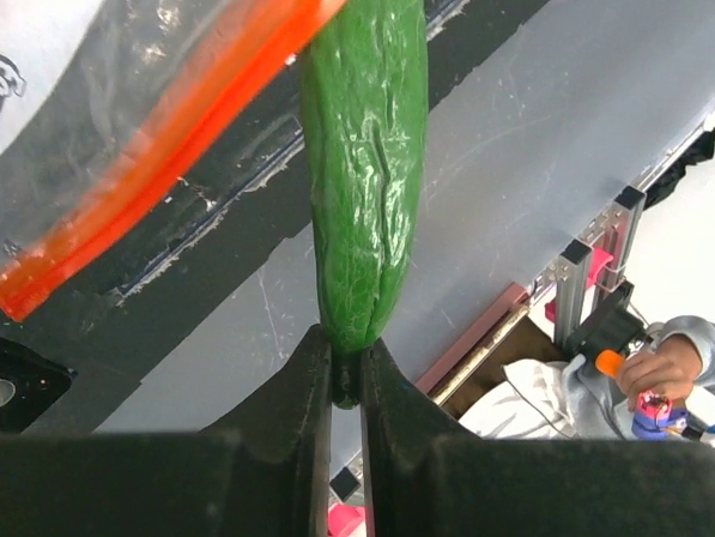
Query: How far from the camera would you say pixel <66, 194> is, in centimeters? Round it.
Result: About 14 cm from the camera.
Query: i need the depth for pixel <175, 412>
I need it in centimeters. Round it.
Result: Depth: 35 cm.
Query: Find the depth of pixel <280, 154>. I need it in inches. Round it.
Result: About 11 in.
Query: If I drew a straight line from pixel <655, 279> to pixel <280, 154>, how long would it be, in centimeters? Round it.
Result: Estimated: 241 cm.
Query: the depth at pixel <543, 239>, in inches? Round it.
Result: About 24 in from the camera.
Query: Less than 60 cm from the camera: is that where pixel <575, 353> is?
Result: no
